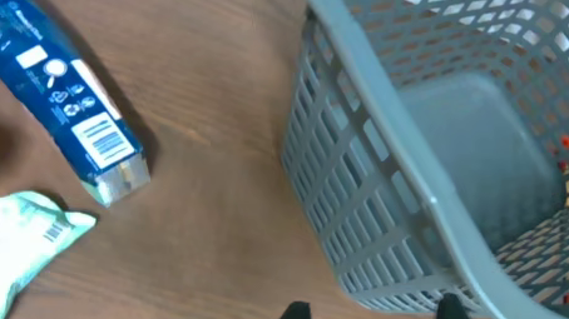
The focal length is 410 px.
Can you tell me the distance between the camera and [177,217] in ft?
1.41

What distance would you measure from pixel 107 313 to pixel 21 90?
0.21 metres

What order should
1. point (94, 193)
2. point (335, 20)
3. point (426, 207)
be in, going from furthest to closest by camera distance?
point (94, 193) → point (335, 20) → point (426, 207)

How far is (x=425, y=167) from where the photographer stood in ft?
0.57

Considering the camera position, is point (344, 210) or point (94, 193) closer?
point (344, 210)

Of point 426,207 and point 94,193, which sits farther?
point 94,193

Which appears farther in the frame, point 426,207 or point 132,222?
point 132,222

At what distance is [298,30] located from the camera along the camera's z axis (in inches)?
22.64

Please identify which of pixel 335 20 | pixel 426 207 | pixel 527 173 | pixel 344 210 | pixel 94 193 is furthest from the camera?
pixel 527 173

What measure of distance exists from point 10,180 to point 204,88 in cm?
21.4

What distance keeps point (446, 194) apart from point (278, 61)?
16.04 inches

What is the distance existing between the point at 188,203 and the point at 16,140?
0.569ft

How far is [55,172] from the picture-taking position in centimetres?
42.4

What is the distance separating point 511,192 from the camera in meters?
0.49

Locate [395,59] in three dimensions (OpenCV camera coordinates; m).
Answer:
(0.127, -0.115, 0.459)

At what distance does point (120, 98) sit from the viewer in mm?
474

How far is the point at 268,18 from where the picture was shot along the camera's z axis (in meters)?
0.57

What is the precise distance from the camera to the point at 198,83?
50.3 cm

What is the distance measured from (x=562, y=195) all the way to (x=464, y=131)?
159 mm

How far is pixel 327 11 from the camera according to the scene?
0.21m

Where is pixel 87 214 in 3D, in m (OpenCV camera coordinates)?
(-0.186, 0.053, 0.409)

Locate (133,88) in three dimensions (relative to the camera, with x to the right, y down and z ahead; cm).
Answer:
(-16.7, -8.0, 48.2)

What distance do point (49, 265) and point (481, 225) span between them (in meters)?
0.45
